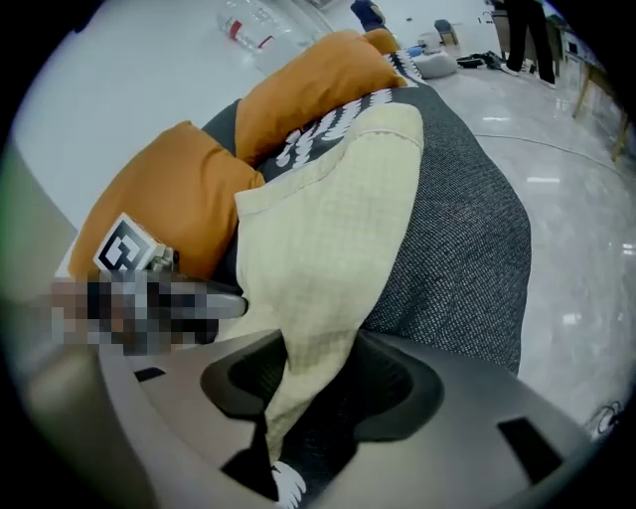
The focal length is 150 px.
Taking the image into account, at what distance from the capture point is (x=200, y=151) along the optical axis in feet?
0.83

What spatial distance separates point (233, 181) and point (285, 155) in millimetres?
132

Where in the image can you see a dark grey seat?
[467,239]

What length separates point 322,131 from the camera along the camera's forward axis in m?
0.26

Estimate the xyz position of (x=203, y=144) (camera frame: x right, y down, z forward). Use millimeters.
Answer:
(-284, -262, 260)

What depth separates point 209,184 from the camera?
10.10 inches

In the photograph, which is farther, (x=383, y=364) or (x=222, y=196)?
(x=222, y=196)

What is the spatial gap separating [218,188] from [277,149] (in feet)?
0.77

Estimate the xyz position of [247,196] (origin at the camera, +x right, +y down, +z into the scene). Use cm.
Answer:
(-11.3, -8.7, 21.2)

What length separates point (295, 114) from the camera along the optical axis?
0.29 meters

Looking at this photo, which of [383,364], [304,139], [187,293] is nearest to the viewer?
[383,364]

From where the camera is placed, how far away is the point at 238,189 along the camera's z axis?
0.30 metres

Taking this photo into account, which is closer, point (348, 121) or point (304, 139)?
point (348, 121)

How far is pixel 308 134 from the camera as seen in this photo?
31.7 centimetres

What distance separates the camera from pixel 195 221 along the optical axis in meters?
0.24

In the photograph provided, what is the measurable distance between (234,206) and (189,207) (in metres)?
0.09

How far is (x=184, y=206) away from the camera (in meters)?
0.23

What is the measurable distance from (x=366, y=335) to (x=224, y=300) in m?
0.14
